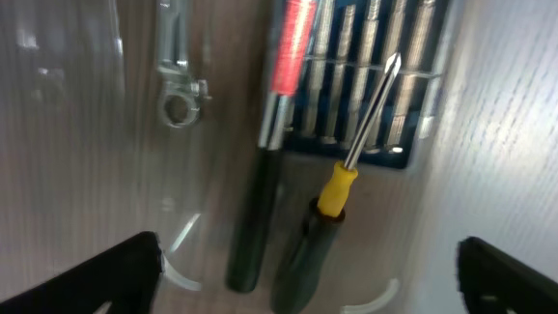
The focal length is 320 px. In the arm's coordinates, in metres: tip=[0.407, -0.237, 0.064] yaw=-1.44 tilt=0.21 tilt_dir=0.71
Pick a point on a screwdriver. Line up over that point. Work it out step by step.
Screwdriver: at (296, 279)
Spot straight below the gripper: (325, 171)
Error right in the picture: about -0.013 m
Error up in the picture: about -0.062 m
Picture right, in the arm's axes = (cos(yaw), sin(yaw)) = (cos(-1.44), sin(-1.44)) = (0.130, -0.991)
Picture up, in the arm's axes = (-sin(yaw), cos(yaw)) = (0.991, 0.130)
Move = error right * picture right + error up * picture up = -0.013 * (0.130, -0.991) + (-0.062) * (0.991, 0.130) = (-0.063, 0.005) m
New position = tip + move = (0.407, -0.237) + (-0.063, 0.005) = (0.344, -0.232) m
Distance to move = sqrt((-0.063)^2 + 0.005^2) = 0.063 m
Already lined up (within 0.02 m)? 0.063 >= 0.02, so no
